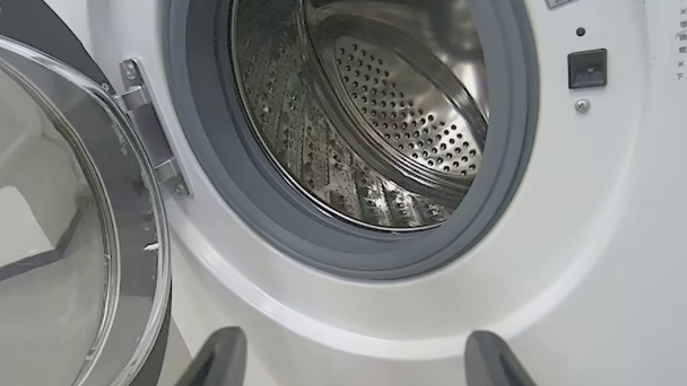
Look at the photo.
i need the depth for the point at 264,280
About 57.0 cm.
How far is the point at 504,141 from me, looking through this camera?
About 37.9 cm.
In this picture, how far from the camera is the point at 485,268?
About 43.9 cm.
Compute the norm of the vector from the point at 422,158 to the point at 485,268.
About 36.4 cm.
